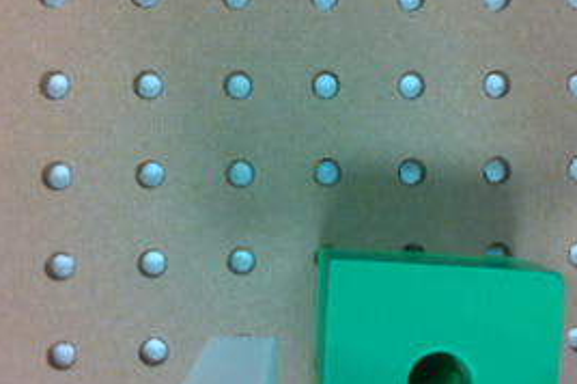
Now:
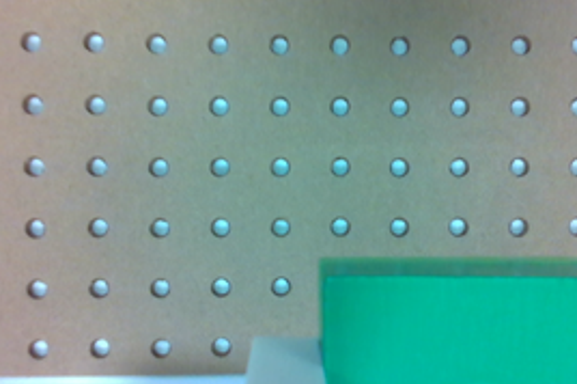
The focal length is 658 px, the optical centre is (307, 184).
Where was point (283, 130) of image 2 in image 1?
[243, 119]
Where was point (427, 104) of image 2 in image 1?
[450, 80]
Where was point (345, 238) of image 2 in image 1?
hidden
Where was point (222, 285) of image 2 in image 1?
[156, 349]
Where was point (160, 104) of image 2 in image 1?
[58, 81]
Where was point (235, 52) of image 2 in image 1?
[171, 5]
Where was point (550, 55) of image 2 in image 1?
out of view
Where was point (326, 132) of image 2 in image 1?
[306, 122]
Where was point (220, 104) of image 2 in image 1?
[150, 81]
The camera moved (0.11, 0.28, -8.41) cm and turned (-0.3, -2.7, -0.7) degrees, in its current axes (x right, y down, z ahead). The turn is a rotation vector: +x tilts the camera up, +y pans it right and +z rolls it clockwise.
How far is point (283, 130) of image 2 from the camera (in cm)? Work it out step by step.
In image 1: (243, 119)
Lens distortion: small
Corrected for the turn = (243, 119) rotated by (0.3, 2.7, 0.7) degrees = (275, 115)
Disparity in y = 115 − 130 = -15 px
Pixels from centre = 115 − 184 = -69 px
Depth = (focal length × move down − pixels from centre × move ahead) ÷ disparity = (658 × 0.28 − (-69) × (-8.41)) ÷ (-15) = (184.24 − 580.29) ÷ (-15) = -396.05 ÷ (-15) = 26.4 cm
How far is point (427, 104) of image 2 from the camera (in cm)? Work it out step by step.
In image 1: (450, 80)
Lens distortion: small
Corrected for the turn = (450, 80) rotated by (0.3, 2.7, 0.7) degrees = (484, 77)
Disparity in x = 484 − 427 = 57 px
Pixels from centre = 484 − 307 = 177 px
Depth = (focal length × move right − pixels from centre × move ahead) ÷ disparity = (658 × 0.11 − 177 × (-8.41)) ÷ 57 = (72.38 − (-1488.57)) ÷ 57 = 1560.95 ÷ 57 = 27.4 cm
